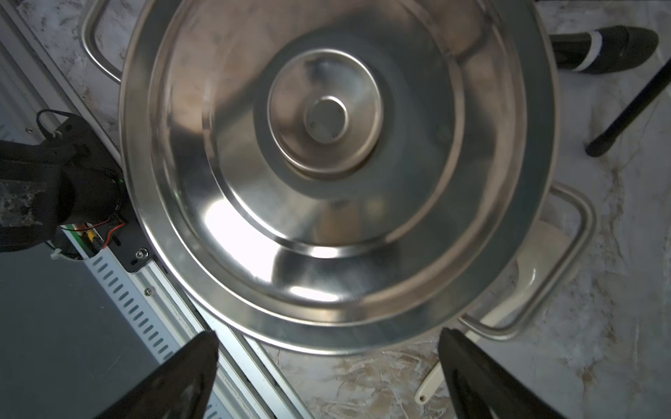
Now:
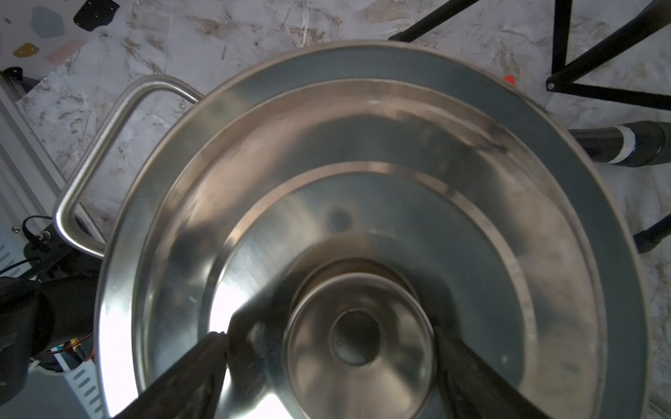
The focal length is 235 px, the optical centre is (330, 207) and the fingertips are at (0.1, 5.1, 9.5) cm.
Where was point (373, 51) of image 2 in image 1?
out of view
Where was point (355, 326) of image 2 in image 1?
[326, 115]
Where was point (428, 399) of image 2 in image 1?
[383, 145]
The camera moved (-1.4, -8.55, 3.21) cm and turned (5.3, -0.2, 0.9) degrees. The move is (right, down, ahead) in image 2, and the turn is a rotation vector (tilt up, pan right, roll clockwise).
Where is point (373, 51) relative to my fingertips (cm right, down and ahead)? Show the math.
In image 1: out of view, so can't triangulate
Depth ~ 10.6 cm
Right of the camera ~ 1.9 cm
Down from the camera ~ -6.6 cm
Offset = (right, down, depth) - fingertips = (1.9, -6.6, 10.6) - (0.1, 5.1, 9.5) = (1.8, -11.7, 1.1) cm
Between the fingers? no
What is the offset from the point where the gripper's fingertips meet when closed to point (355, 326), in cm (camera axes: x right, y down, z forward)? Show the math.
In image 1: (326, 115)
Lens distortion: small, but non-square pixels can throw off triangulation
Depth ~ 9.5 cm
Right of the camera ~ 1.0 cm
Down from the camera ~ 4.5 cm
Offset = (right, down, depth) - fingertips = (1.0, 4.5, 9.5) - (0.1, 5.1, 9.5) = (0.9, -0.6, 0.0) cm
Between the fingers? yes
